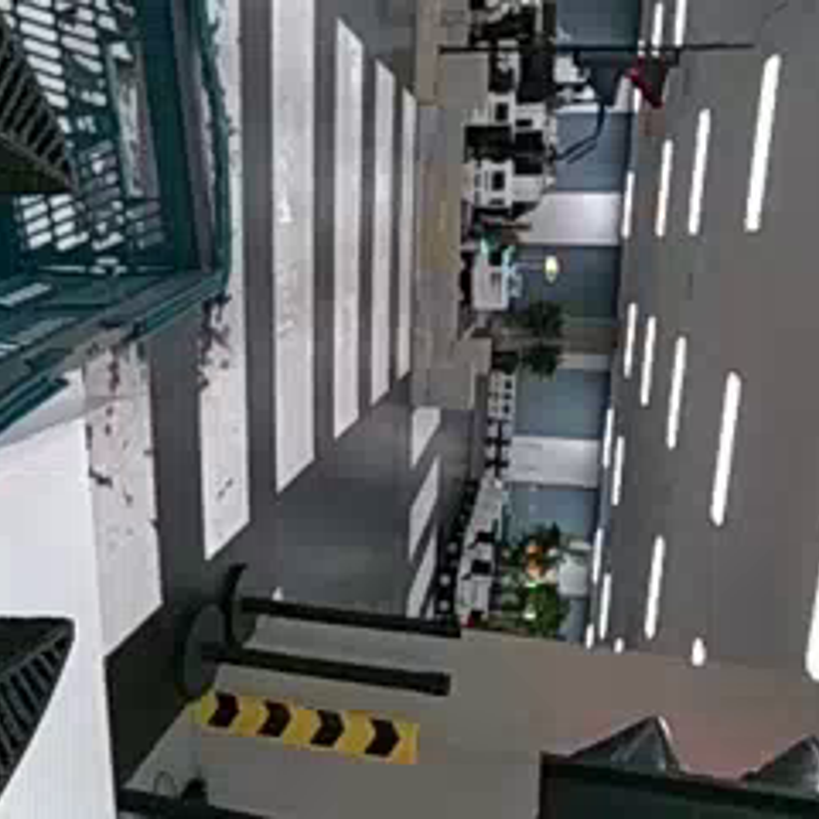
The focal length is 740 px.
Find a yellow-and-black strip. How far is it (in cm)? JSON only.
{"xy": [342, 731], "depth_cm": 247.8}
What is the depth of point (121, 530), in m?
2.078
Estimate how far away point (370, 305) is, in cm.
490.4
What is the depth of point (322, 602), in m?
4.202
